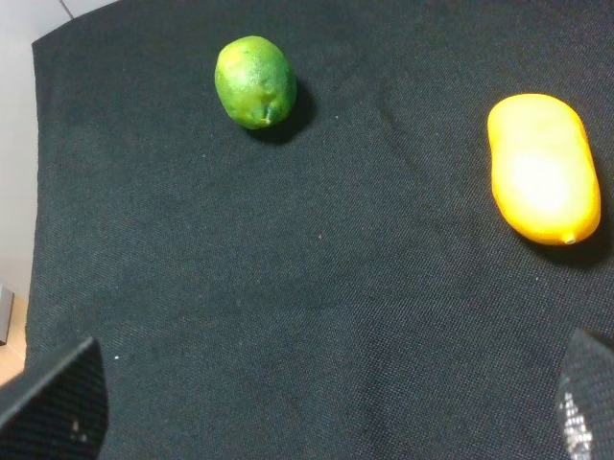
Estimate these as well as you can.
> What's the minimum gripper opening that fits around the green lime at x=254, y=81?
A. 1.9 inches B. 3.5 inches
A.
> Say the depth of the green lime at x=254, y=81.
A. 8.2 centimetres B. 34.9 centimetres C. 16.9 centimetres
B.
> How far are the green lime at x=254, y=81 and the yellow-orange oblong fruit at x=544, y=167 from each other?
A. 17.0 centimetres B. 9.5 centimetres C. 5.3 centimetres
A.
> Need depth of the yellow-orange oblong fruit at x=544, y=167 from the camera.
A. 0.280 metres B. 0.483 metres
A.
